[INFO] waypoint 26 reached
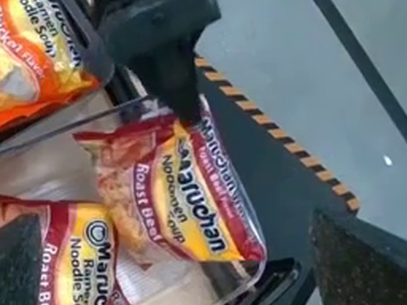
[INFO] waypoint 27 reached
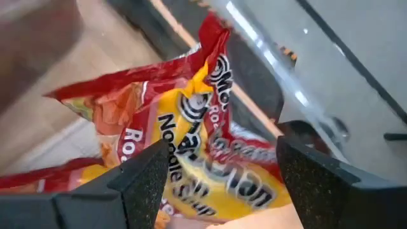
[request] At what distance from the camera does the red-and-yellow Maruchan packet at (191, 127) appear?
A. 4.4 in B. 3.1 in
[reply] A.
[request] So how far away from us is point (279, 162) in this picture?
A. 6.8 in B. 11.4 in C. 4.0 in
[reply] C.
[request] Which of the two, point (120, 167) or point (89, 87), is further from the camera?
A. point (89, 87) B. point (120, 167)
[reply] A.
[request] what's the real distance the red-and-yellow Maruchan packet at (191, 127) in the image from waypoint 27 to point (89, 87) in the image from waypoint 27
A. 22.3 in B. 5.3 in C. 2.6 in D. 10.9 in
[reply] C.
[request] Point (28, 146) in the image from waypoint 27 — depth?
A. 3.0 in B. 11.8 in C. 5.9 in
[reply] C.
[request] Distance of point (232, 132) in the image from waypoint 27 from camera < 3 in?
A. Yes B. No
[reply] B.
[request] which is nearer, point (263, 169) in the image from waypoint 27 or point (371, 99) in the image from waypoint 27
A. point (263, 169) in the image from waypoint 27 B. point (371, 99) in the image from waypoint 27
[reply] A.
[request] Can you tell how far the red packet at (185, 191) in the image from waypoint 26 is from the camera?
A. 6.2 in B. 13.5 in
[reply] B.
